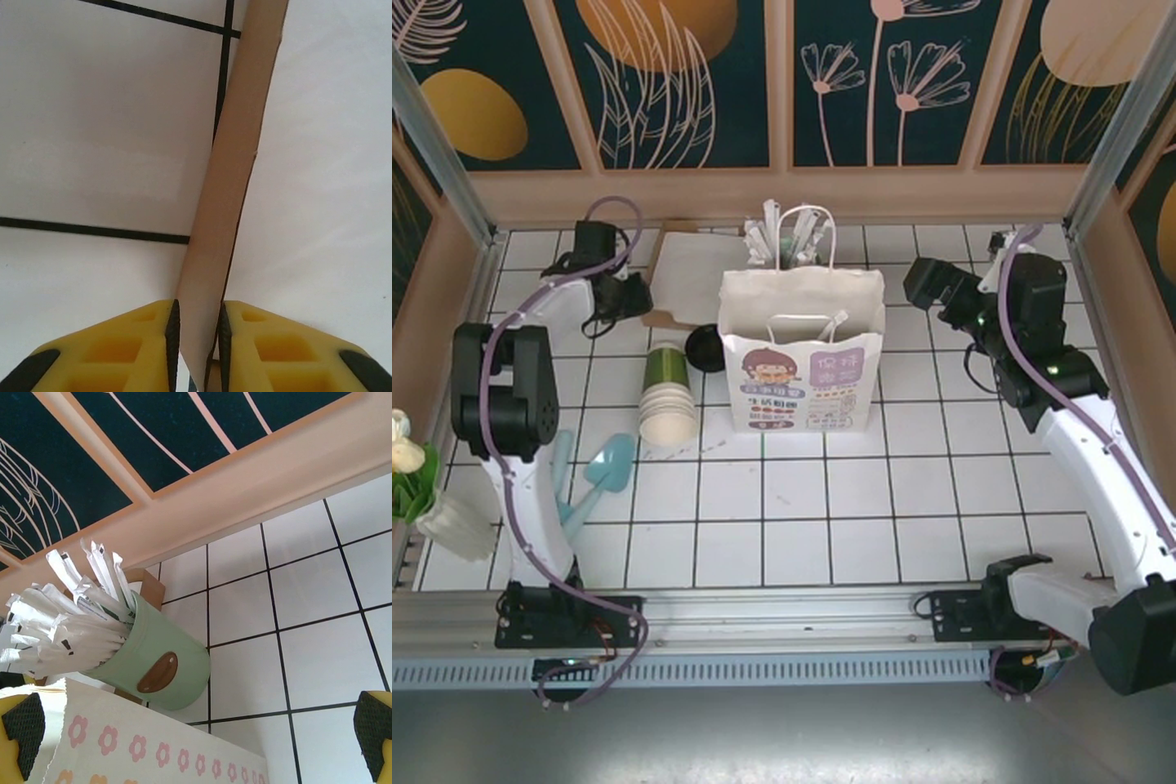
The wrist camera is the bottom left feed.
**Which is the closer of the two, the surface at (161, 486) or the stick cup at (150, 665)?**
The stick cup at (150, 665)

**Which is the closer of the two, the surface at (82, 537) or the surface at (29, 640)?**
The surface at (29, 640)

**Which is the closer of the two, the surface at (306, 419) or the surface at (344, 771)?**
The surface at (344, 771)

